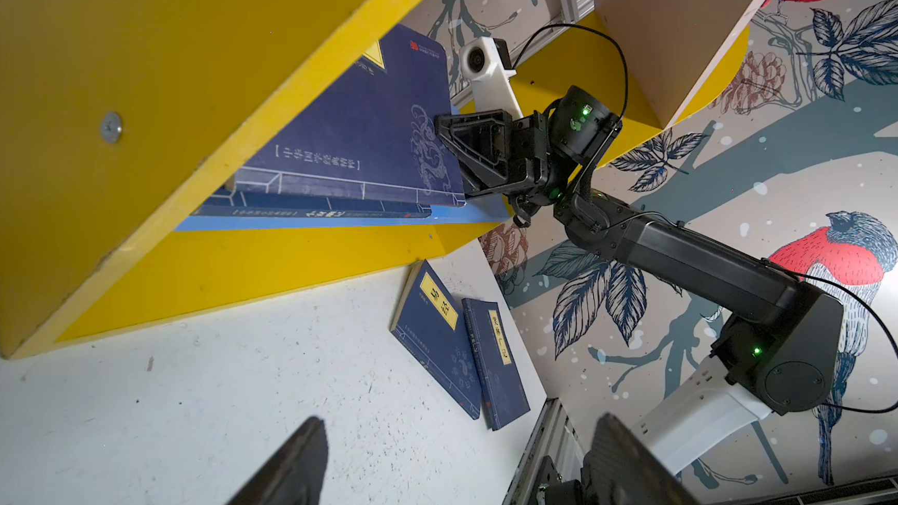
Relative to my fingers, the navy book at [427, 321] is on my left.
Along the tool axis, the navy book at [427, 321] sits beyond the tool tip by 31.8 cm.
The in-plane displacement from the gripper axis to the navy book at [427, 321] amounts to 3.8 cm to the left and 23.3 cm down.
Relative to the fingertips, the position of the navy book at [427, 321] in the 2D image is higher.
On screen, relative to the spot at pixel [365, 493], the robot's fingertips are higher.
